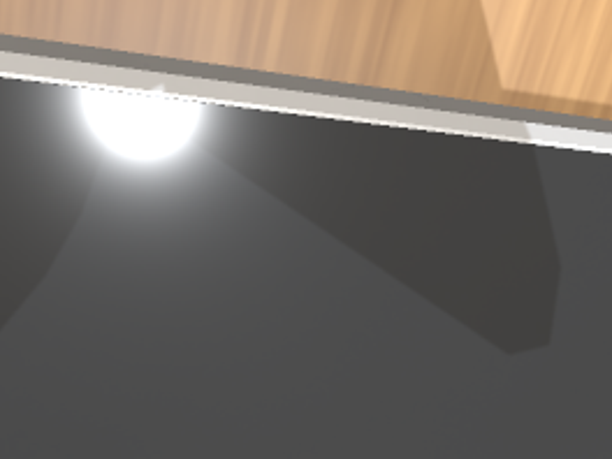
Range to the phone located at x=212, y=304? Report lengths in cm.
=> 12 centimeters or so.
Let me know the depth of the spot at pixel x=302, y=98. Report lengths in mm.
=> Depth: 107 millimeters.
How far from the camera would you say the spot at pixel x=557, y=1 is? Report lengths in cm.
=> Maybe 12 centimeters.
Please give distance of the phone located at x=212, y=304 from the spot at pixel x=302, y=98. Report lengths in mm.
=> About 27 millimeters, straight-line.
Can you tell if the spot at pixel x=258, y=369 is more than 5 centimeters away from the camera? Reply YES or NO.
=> YES.
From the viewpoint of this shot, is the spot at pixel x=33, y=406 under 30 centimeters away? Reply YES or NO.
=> YES.
